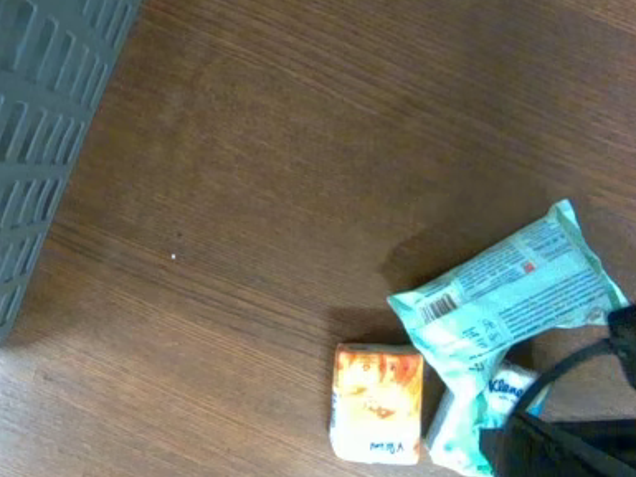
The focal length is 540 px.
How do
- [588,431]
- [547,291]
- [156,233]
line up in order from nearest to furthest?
[588,431] < [547,291] < [156,233]

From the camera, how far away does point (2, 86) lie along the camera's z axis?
193mm

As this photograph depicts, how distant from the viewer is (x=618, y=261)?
1.248ft

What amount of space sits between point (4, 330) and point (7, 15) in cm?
24.3

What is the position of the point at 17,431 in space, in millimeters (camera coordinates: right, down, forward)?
(-221, 143, 363)

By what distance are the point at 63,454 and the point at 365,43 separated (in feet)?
1.178

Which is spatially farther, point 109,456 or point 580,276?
point 109,456

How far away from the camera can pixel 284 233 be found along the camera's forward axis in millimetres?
366

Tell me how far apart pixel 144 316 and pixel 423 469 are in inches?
8.79

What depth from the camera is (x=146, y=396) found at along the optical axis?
36.7 centimetres

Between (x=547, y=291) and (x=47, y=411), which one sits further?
(x=47, y=411)

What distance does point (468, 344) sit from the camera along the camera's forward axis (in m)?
0.338

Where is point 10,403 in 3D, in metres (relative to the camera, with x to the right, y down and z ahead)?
(-0.225, 0.122, 0.361)

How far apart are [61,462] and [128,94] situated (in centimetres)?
27.1

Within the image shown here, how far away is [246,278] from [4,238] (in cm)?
15.8

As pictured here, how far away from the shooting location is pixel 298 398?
374 millimetres

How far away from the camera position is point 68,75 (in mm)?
260

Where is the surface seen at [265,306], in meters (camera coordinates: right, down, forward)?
(-0.037, 0.047, 0.368)

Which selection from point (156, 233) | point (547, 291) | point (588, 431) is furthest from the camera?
point (156, 233)

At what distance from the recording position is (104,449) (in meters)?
0.368

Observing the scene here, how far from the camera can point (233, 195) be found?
0.362 meters

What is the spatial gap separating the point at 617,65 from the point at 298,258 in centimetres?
23.6
